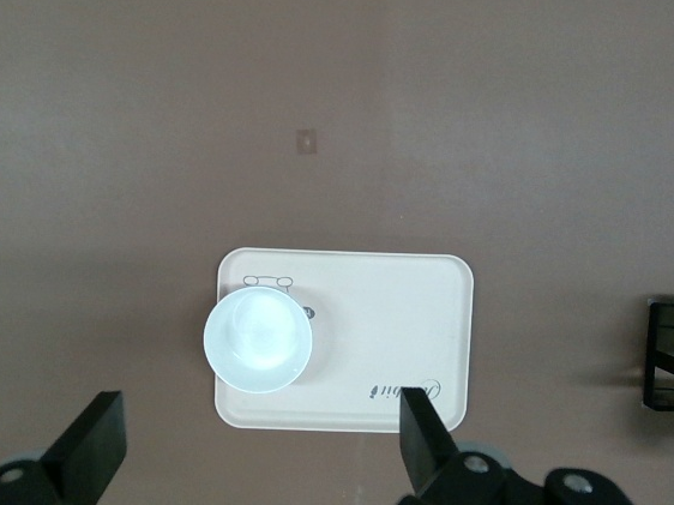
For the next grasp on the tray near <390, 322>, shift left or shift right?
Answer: Right
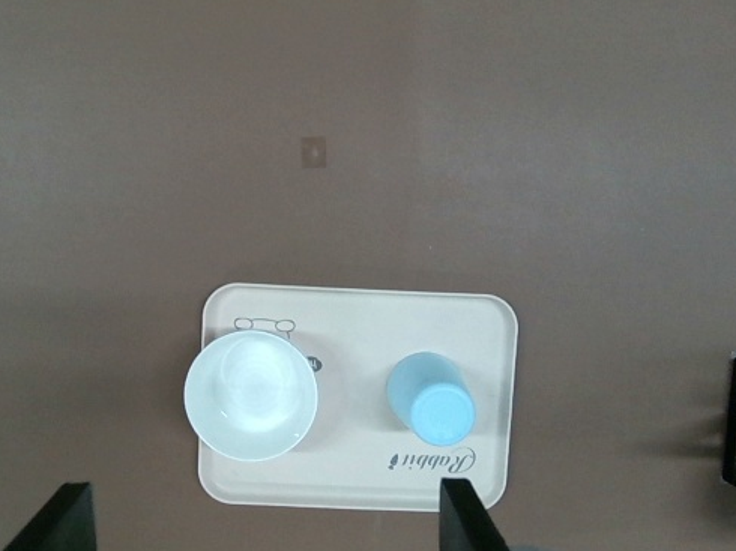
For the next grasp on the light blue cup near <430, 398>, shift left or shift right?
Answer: Right
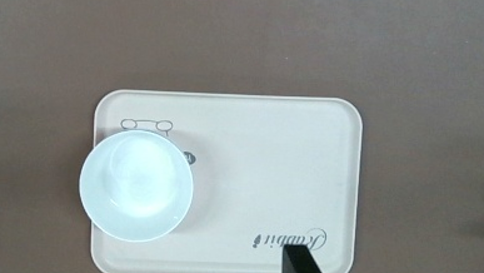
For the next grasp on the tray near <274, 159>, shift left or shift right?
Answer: Right
